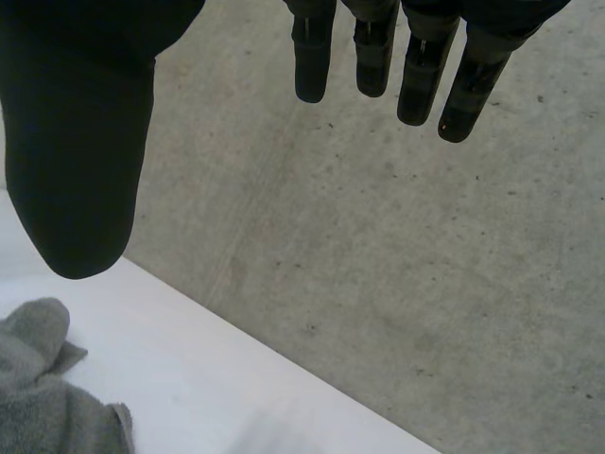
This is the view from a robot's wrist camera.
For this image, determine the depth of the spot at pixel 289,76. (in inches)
27.2
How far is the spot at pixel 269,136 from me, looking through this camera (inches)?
27.8
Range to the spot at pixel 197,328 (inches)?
26.0
